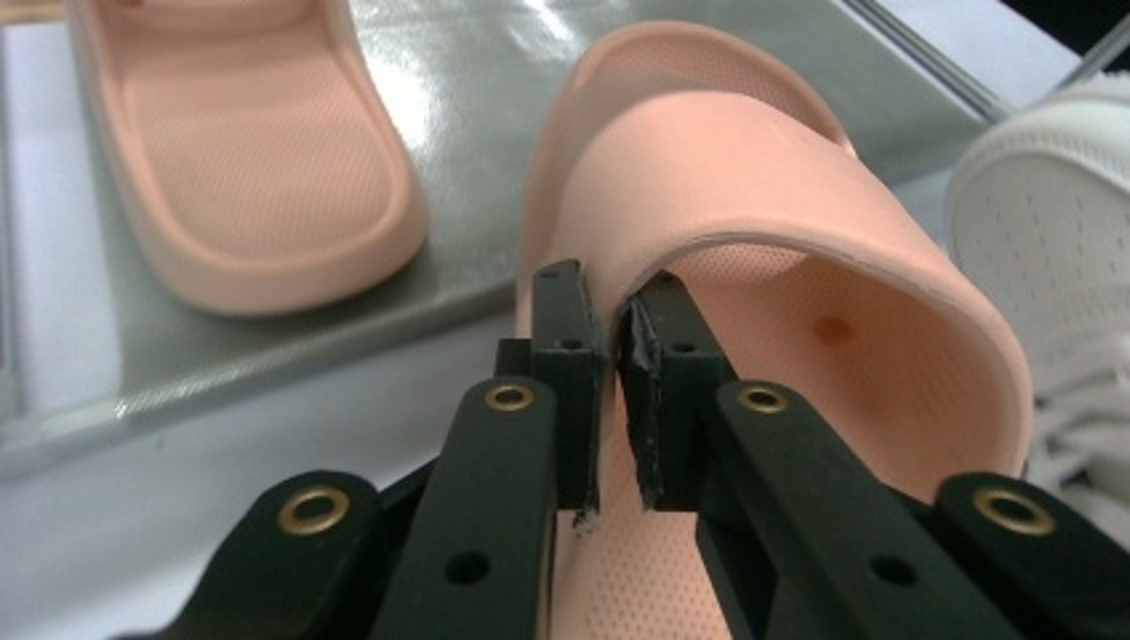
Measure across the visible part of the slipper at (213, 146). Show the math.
Actual size ≈ 8.7 cm
Endpoints: (115, 179), (373, 93)
Size in pixels = √((373 − 115)² + (179 − 93)²) = 272 px
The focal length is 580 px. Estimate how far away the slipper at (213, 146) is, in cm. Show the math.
Depth = focal length × actual size ÷ size in pixels = 580 × 8.7 ÷ 272 = 18.6 cm
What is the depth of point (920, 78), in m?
0.355
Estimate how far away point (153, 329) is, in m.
0.174
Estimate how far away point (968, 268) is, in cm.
21.0
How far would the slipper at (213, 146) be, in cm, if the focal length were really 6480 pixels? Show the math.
Depth = focal length × actual size ÷ size in pixels = 6480 × 8.7 ÷ 272 = 207.3 cm
